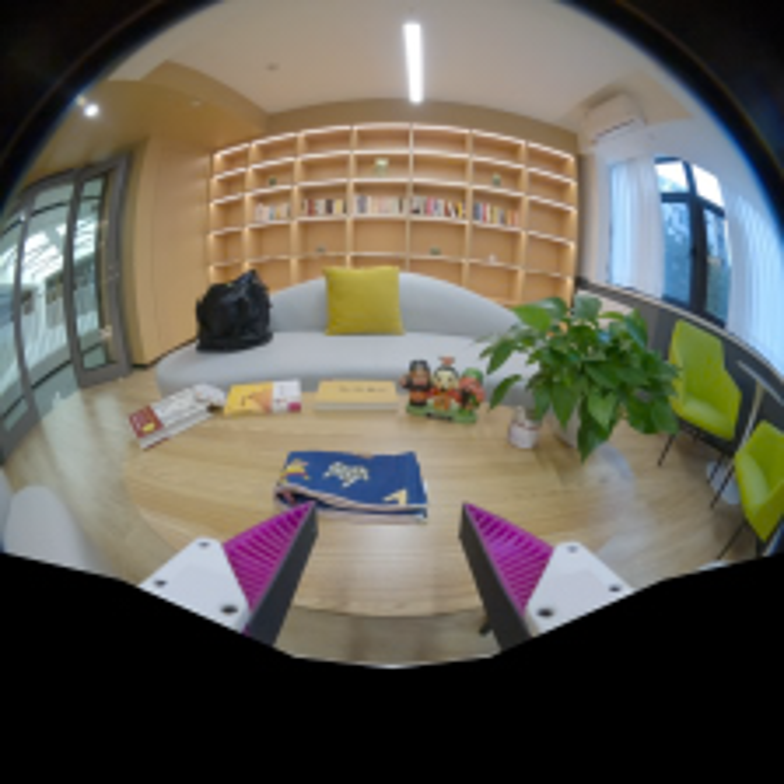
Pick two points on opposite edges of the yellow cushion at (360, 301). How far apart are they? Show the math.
Real size ≈ 36.8 cm
Edges: (327, 301), (397, 301)
Size in the image = 397 - 327 = 70 px
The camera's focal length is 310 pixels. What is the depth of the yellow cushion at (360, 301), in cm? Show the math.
Distance = focal length × real size / size in the image = 310 × 36.8 / 70 = 163.0 cm
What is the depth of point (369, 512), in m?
0.451
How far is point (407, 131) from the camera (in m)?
2.122
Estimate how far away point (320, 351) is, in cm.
128.8
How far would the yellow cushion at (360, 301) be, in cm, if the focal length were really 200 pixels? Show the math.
Distance = focal length × real size / size in the image = 200 × 36.8 / 70 = 105.1 cm
